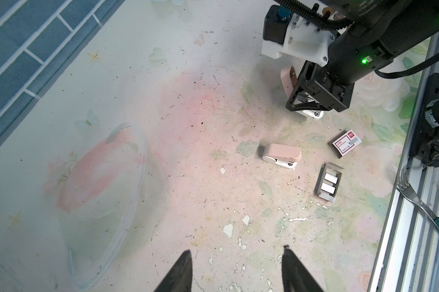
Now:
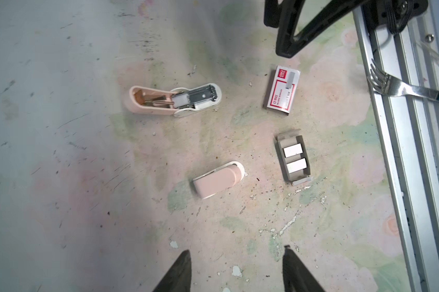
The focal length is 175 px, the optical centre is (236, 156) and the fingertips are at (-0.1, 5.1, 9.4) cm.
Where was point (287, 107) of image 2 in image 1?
[342, 152]
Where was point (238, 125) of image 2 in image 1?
[308, 140]
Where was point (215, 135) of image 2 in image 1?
[292, 135]
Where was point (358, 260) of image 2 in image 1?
[328, 284]
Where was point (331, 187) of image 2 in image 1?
[340, 220]
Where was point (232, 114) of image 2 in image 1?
[308, 132]
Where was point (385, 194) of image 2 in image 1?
[371, 254]
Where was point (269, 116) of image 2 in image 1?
[328, 150]
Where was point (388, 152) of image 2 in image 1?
[387, 229]
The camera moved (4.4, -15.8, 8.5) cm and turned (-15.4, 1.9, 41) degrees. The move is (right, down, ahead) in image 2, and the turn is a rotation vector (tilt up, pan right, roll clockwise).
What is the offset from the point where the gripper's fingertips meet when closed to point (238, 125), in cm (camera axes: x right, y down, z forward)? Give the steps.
Same point in image 1: (308, 140)
Lens distortion: small
Corrected for the turn = (308, 140) rotated by (15.4, -1.9, -41) degrees = (261, 48)
Disparity in y = 48 − 125 = -77 px
Pixels from centre = 48 − 156 = -108 px
Depth = (focal length × move down − pixels from centre × move ahead) ÷ disparity = (175 × (-15.8) − (-108) × 8.5) ÷ (-77) = (-2765 − (-918)) ÷ (-77) = -1847 ÷ (-77) = 24.0 cm
Right of the camera ≈ 0.3 cm
Down from the camera ≈ -4.0 cm
Offset = (right, down, depth) − fingertips = (0.3, -4.0, 24.0) − (-0.1, 5.1, 9.4) = (0.4, -9.1, 14.6) cm
Would closing now pinch that exact spot? no
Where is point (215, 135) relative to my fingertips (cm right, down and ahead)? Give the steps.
Same point in image 1: (292, 135)
Lens distortion: small
Corrected for the turn = (292, 135) rotated by (15.4, -1.9, -41) degrees = (244, 55)
Disparity in y = 55 − 135 = -80 px
Pixels from centre = 55 − 156 = -101 px
Depth = (focal length × move down − pixels from centre × move ahead) ÷ disparity = (175 × (-15.8) − (-101) × 8.5) ÷ (-80) = (-2765 − (-858.5)) ÷ (-80) = -1906.5 ÷ (-80) = 23.8 cm
Right of the camera ≈ -2.8 cm
Down from the camera ≈ -2.7 cm
Offset = (right, down, depth) − fingertips = (-2.8, -2.7, 23.8) − (-0.1, 5.1, 9.4) = (-2.7, -7.8, 14.4) cm
Would closing now pinch that exact spot? no
